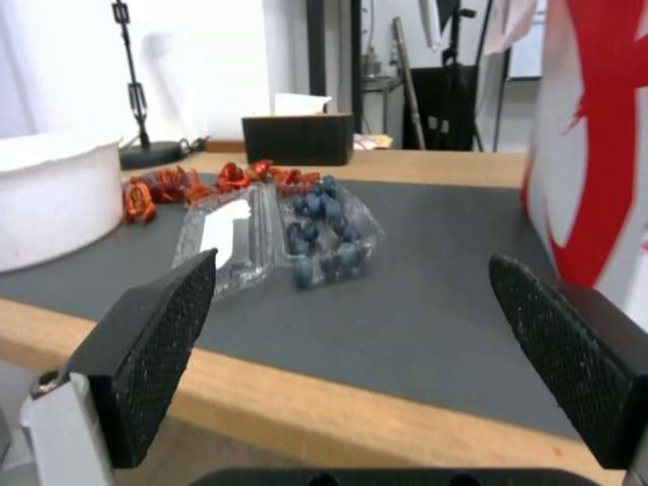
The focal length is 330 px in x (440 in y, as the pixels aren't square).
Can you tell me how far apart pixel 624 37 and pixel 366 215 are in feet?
0.682

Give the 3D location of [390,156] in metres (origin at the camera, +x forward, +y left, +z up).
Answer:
(0.695, -0.139, 0.143)

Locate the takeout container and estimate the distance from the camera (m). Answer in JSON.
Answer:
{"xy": [322, 233], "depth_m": 0.380}

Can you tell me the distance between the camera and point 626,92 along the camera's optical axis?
7.40 inches

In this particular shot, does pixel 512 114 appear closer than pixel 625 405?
No

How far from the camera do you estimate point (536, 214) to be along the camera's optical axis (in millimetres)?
336

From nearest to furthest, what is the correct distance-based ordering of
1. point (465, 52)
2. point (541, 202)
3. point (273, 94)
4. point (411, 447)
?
point (411, 447) → point (541, 202) → point (273, 94) → point (465, 52)

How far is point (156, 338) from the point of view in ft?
0.265

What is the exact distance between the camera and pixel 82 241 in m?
0.399

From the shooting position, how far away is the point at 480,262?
0.324 m

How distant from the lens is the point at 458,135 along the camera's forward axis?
183.0 cm

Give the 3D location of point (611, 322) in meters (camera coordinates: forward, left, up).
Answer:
(0.081, -0.071, -0.014)

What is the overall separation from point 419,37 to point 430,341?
8.303ft

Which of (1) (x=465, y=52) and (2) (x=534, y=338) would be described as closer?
(2) (x=534, y=338)

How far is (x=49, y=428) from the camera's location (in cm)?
6.0

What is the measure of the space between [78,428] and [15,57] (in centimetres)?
139.2

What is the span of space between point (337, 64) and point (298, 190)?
2.468 ft

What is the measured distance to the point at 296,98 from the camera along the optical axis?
0.710m

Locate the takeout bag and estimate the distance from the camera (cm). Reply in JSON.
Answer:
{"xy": [594, 136], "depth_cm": 21.7}
